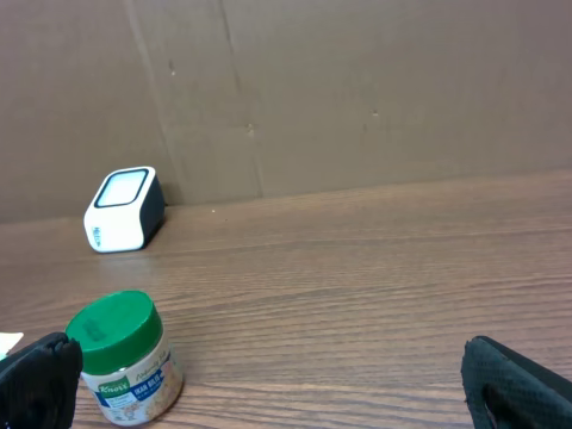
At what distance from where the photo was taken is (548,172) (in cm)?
56.6

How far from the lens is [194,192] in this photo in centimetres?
68.3

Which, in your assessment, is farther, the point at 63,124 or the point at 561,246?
the point at 63,124

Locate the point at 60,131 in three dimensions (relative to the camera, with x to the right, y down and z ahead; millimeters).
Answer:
(-401, -147, 674)

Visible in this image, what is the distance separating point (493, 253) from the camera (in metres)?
0.42

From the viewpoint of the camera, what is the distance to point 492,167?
0.58 meters

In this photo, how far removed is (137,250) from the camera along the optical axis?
0.56 m

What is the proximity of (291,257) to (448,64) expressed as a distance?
341 mm

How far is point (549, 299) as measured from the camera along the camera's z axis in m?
0.34

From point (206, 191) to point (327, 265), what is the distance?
0.31 m

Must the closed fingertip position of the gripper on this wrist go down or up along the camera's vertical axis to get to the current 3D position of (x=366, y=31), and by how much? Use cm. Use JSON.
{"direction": "up", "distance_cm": 28.4}

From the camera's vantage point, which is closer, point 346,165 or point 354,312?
point 354,312

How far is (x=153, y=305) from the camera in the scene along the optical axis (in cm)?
29.3

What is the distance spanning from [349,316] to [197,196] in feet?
1.33

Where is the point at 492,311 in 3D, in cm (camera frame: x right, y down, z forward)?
(18.3, 8.6, 34.3)

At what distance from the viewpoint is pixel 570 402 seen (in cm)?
6.5

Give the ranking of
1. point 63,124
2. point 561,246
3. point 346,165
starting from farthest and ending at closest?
1. point 63,124
2. point 346,165
3. point 561,246

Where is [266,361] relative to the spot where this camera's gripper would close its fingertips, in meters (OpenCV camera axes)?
(-0.015, 0.093, 0.240)

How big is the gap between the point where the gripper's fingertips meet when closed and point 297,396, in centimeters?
22.9

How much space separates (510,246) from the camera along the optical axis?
42.3 centimetres

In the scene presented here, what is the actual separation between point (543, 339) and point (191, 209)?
528 millimetres

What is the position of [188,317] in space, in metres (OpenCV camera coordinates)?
(-0.103, 0.109, 0.407)

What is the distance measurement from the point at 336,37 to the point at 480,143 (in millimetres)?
261

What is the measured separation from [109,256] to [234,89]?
312mm

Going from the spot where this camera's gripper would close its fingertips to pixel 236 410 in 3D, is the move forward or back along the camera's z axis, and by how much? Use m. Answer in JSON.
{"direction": "forward", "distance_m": 0.201}

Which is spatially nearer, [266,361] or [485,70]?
[266,361]

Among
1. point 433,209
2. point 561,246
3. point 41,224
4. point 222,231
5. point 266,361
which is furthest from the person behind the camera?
point 41,224
